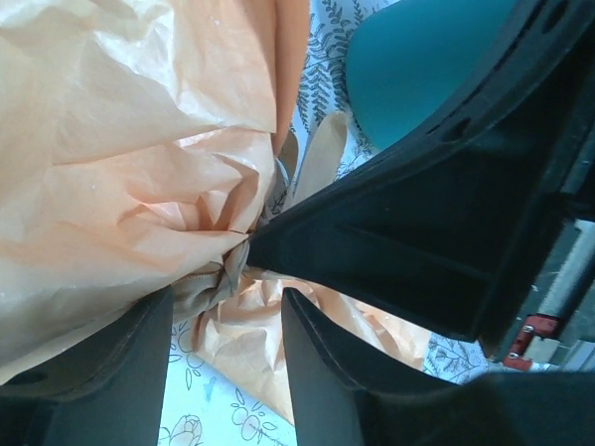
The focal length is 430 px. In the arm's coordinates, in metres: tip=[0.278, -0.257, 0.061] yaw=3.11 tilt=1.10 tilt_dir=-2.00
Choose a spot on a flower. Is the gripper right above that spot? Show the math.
Flower: at (185, 436)
Spot straight below the gripper: (211, 295)
Error right in the image ~ 0.015 m (measured parallel to the ground, though from here the point appears left of the landing spot)
Error up in the image ~ -0.067 m
Image right, in the arm's axes = (cos(yaw), sin(yaw)) = (cos(3.11), sin(3.11)) = (-1.000, 0.032)
Image up, in the arm's axes = (-sin(yaw), cos(yaw)) = (-0.032, -1.000)
Move = error right * image right + error up * image up = 0.015 * (-1.000, 0.032) + (-0.067) * (-0.032, -1.000) = (-0.013, 0.067) m
Goal = tip + move = (0.278, -0.257) + (-0.013, 0.067) = (0.265, -0.190) m
Length of the move = sqrt((-0.013)**2 + 0.067**2) = 0.068 m
Lined up (within 0.02 m)? 0.068 >= 0.02, so no
